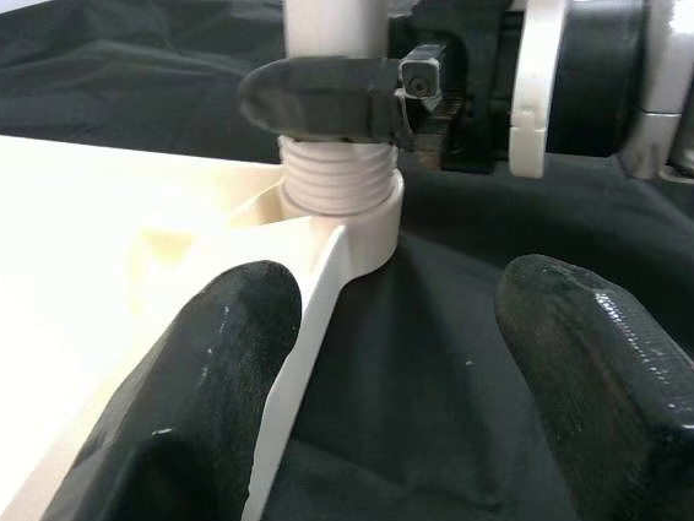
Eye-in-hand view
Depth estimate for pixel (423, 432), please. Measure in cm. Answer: 17.3 cm.
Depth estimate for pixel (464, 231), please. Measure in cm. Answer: 25.3 cm.
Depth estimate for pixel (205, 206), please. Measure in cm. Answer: 23.6 cm.
